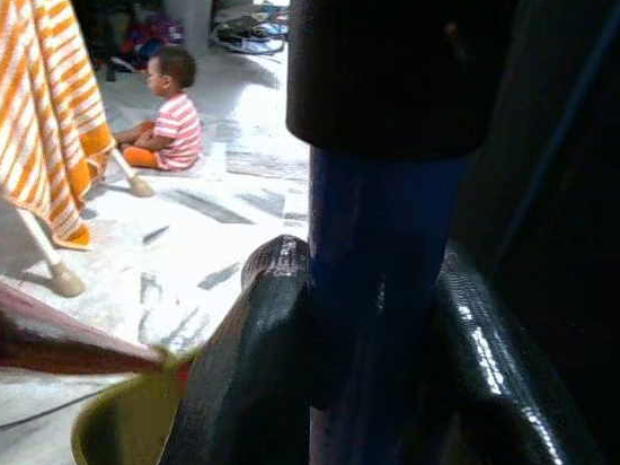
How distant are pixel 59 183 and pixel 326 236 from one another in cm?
126.9

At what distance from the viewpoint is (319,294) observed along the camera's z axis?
2.75 inches

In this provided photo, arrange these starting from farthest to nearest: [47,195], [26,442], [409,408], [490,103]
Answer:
[47,195], [26,442], [409,408], [490,103]

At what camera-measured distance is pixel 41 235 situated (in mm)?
1109

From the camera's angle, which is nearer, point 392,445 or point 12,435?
point 392,445

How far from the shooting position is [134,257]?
129.5 cm

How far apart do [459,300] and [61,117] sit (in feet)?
4.126

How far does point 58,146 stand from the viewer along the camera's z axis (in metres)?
1.125

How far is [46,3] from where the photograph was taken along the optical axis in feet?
3.349

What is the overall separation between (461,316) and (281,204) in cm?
157.9

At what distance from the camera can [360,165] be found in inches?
2.24

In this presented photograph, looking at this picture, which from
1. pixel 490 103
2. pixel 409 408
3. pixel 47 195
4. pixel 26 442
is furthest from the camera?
pixel 47 195

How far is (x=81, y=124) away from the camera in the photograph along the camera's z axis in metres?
1.175

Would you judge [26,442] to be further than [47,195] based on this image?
No

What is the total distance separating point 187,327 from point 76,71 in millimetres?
686

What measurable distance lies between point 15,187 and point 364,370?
1.198m

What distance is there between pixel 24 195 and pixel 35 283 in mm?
236

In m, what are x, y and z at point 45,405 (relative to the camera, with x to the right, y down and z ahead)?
(-0.525, 0.344, 0.909)

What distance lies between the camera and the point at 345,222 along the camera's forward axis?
6.1 cm

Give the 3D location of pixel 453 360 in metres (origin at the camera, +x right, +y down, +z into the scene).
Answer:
(0.019, 0.017, 0.060)

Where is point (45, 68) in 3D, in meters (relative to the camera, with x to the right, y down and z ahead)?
(-0.609, -0.377, 1.052)

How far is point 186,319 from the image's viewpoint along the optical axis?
3.724ft

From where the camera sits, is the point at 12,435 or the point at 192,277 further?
the point at 192,277
